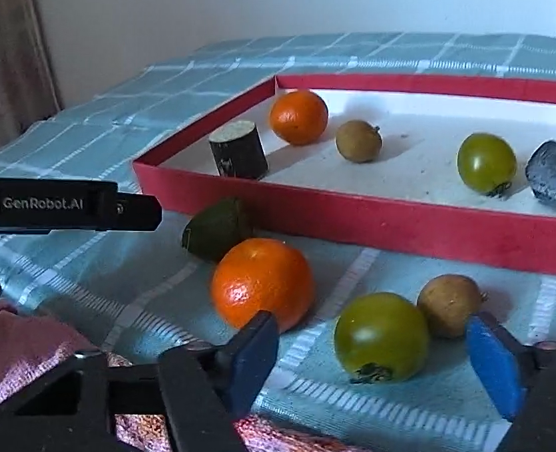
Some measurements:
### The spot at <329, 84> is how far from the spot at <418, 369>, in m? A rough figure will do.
0.31 m.

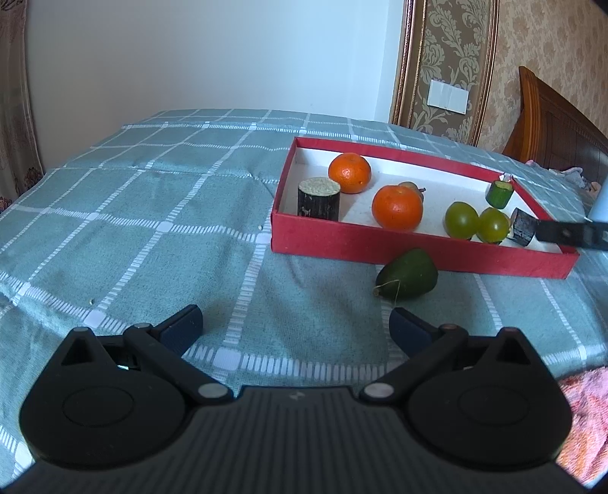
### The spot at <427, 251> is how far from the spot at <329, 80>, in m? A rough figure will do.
0.77 m.

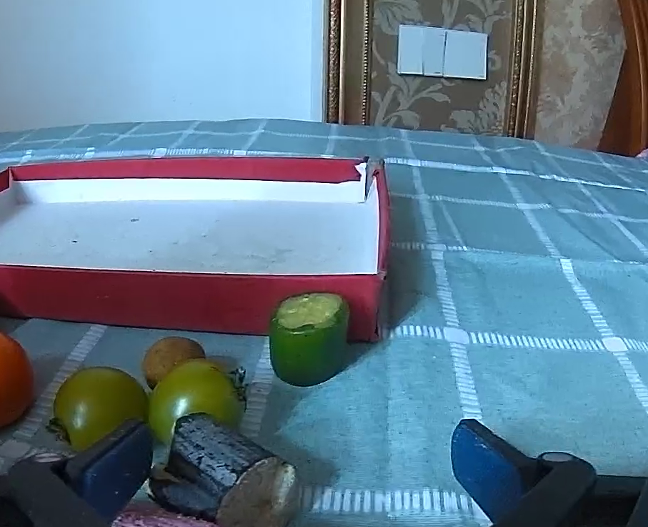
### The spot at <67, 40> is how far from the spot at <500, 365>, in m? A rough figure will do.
0.94 m.

